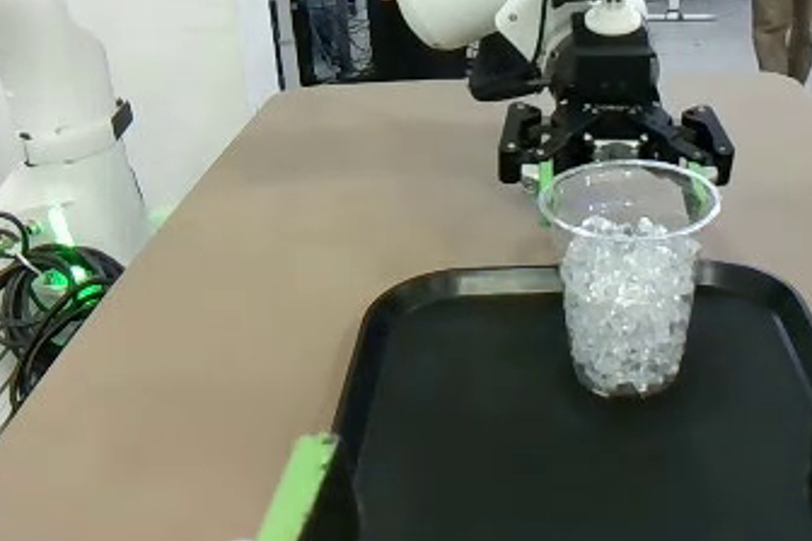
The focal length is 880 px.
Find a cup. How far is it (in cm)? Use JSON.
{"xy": [629, 274], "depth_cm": 39.0}
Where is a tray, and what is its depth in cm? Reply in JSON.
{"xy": [465, 472], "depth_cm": 39.1}
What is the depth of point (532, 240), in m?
0.609
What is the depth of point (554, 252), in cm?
59.2
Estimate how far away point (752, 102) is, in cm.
85.7
